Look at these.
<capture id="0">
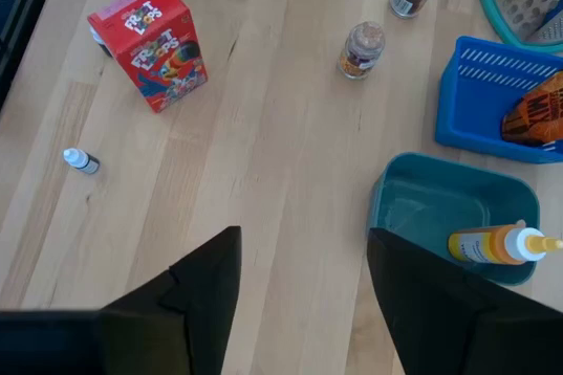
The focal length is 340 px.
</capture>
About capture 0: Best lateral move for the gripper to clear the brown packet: left.
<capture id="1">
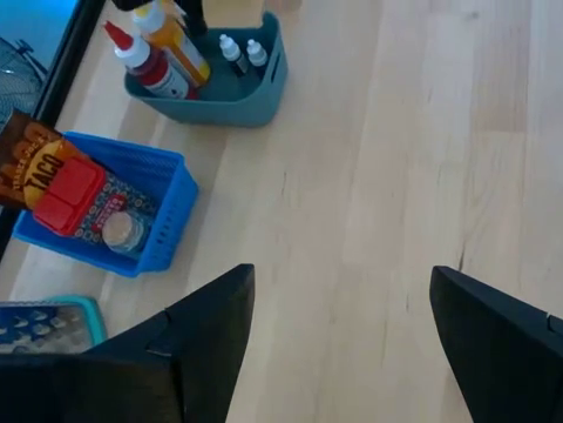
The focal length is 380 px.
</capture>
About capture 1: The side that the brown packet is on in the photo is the left.
